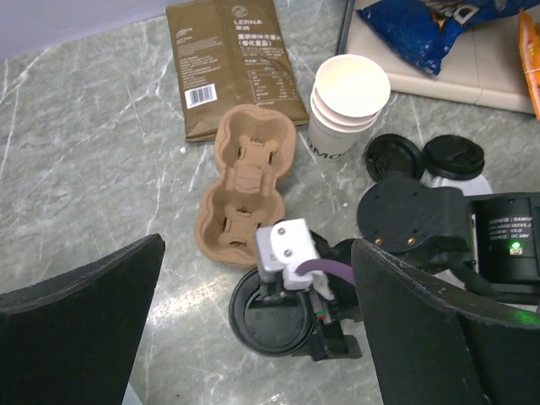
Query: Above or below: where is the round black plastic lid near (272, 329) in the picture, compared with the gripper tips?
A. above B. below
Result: B
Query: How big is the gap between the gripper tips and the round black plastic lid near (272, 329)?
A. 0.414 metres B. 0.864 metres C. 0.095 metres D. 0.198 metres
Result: D
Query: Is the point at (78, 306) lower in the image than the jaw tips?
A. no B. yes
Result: B
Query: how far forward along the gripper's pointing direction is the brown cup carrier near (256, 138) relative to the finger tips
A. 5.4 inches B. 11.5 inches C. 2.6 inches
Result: B
